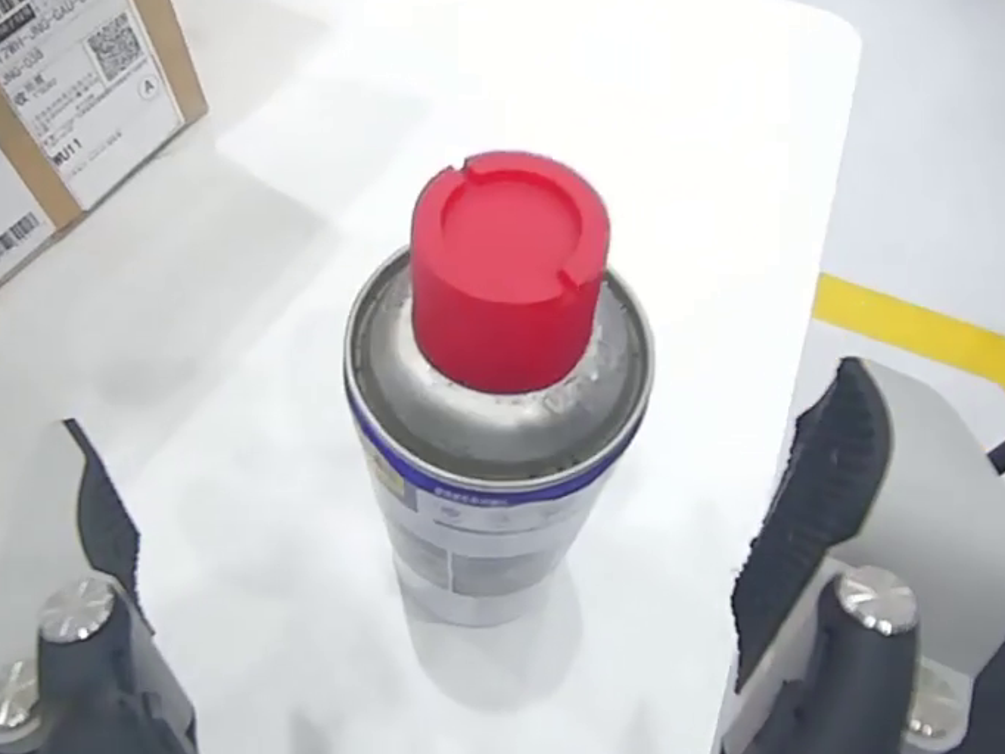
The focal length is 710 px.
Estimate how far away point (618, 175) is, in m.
0.376
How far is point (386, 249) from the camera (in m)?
0.352
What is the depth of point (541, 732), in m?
0.252
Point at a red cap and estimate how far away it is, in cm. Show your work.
Pixel: (510, 264)
Edge pixels: (509, 152), (509, 393)
Apparent size = 393 − 152 = 241 px
Physical size ≈ 4.2 cm
Depth = focal length × physical size / apparent size = 710 × 4.2 / 241 = 12.4 cm
